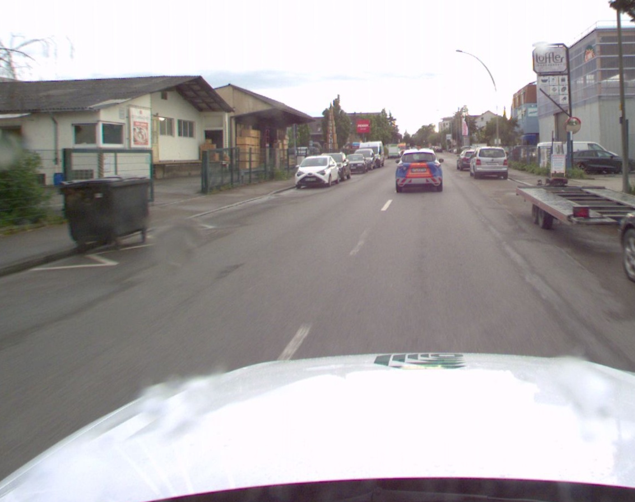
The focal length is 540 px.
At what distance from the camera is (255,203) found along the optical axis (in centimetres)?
1879

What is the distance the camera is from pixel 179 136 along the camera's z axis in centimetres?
4090

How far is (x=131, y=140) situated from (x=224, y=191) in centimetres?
1039

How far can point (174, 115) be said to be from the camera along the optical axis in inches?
1564

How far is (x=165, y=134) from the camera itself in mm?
38969

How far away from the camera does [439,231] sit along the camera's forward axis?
982 cm

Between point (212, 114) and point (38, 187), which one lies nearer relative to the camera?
point (38, 187)

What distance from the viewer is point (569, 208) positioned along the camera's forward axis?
8.23m

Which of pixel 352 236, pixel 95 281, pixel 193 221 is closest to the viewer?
pixel 95 281

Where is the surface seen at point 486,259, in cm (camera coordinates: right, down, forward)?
(233, 14, 731)

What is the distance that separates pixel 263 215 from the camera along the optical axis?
1447 centimetres

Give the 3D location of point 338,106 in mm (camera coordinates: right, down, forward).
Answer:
(2919, -18611, 69710)

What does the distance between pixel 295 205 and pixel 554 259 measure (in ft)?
34.1

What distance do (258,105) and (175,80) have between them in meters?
12.6

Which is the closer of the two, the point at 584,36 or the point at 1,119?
the point at 1,119

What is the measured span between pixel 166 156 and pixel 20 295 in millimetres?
32972

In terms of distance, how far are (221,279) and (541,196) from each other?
21.4 feet

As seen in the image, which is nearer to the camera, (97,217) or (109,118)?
(97,217)

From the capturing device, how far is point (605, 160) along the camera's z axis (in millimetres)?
28376

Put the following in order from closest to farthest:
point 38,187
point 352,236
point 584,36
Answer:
point 352,236, point 38,187, point 584,36

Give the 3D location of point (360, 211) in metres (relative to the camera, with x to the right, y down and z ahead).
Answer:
(1.13, -0.99, 13.81)

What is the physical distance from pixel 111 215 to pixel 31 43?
6039 millimetres

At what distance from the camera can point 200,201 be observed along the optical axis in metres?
19.2
